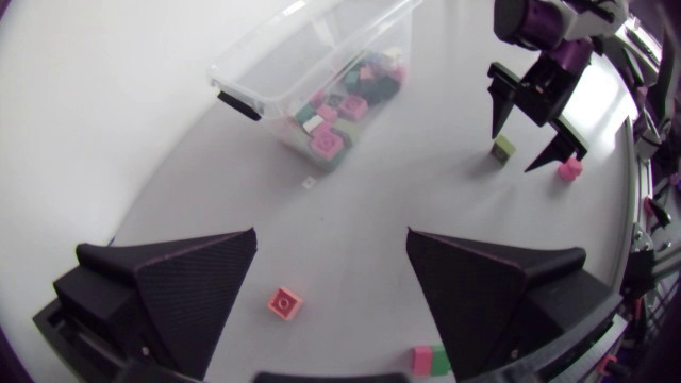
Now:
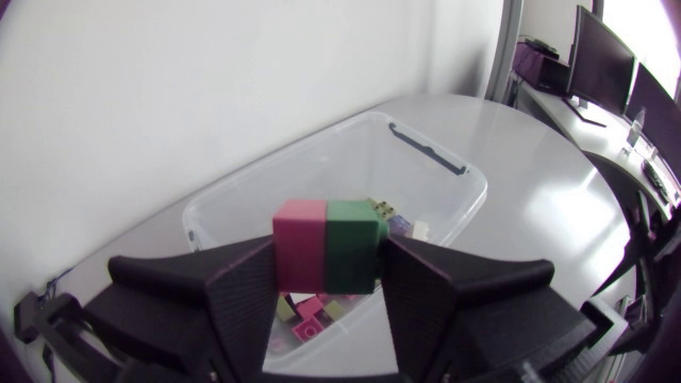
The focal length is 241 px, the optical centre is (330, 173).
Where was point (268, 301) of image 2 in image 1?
on the gripper
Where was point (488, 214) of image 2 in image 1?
[459, 48]
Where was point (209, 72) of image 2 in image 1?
[195, 10]
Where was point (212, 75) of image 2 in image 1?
[198, 11]
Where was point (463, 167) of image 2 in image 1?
out of view
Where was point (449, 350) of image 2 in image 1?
on the gripper
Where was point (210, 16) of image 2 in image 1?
out of view
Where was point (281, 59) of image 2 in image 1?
out of view
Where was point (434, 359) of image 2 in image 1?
on the gripper
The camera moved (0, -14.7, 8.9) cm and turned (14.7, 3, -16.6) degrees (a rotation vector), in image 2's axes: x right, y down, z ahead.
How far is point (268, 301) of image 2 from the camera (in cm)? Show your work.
In image 1: it moves with the camera, so can't triangulate
Estimated depth ≈ 7.7 cm
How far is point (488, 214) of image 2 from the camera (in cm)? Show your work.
In image 1: (459, 48)
Lens distortion: too large to triangulate
Estimated depth ≈ 38.9 cm
